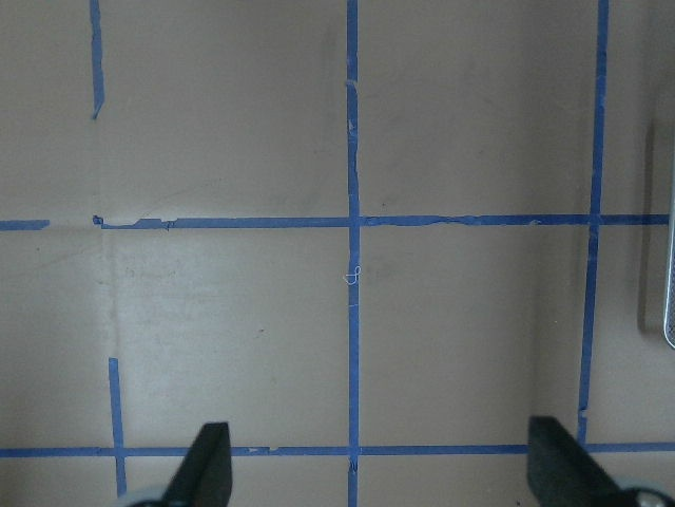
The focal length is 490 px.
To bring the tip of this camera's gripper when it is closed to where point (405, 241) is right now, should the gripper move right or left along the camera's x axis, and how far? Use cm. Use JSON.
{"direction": "right", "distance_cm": 5.3}

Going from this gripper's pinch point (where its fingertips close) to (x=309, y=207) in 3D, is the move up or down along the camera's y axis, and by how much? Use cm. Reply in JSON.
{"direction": "up", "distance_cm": 10.3}

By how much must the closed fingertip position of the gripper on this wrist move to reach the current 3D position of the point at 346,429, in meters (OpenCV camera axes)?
(-0.005, 0.124, 0.348)

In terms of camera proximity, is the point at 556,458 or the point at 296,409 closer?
the point at 556,458

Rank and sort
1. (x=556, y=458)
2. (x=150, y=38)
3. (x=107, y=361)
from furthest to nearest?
(x=107, y=361) → (x=150, y=38) → (x=556, y=458)

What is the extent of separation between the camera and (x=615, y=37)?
1.514ft

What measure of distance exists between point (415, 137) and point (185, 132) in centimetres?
22.2

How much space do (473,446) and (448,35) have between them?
1.346ft

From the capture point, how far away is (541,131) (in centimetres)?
47.2

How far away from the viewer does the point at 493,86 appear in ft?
1.533

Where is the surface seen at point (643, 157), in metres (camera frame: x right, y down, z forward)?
(0.295, -0.093, 0.475)

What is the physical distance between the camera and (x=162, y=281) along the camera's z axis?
0.490 m

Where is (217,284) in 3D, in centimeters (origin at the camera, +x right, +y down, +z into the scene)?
(-12.2, 3.1, 49.0)

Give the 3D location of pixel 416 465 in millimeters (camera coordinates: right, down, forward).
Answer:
(80, 221, 513)

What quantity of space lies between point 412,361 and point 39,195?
405 mm

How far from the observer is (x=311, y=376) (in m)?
0.502

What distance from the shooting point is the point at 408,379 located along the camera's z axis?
1.648ft

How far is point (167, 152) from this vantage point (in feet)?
1.558

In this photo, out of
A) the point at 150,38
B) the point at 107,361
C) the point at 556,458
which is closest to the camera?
the point at 556,458

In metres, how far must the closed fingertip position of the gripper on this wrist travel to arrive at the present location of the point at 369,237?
0.333

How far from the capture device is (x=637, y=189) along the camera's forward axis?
478 mm

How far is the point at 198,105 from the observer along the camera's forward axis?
0.470 m

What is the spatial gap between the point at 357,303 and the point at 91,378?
0.928ft

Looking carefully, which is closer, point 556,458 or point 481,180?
point 556,458

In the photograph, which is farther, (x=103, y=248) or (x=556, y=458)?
(x=103, y=248)

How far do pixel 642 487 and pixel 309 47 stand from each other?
1.860 ft

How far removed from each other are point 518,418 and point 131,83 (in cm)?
50.9
